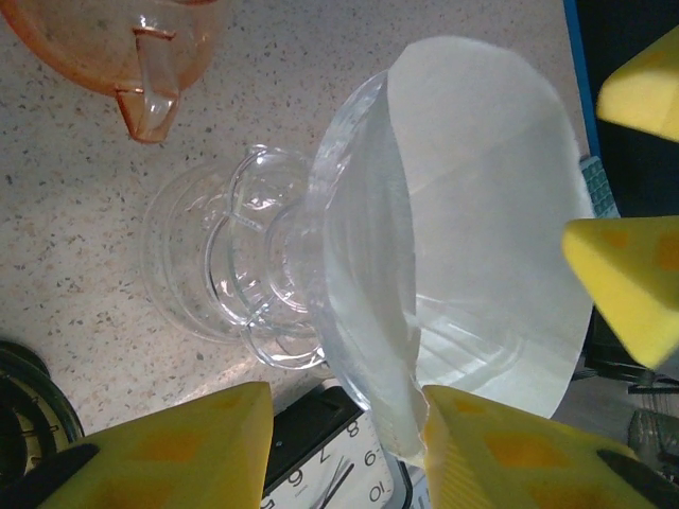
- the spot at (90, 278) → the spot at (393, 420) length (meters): 0.19
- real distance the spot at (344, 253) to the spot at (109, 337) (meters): 0.18
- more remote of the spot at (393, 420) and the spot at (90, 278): spot at (90, 278)
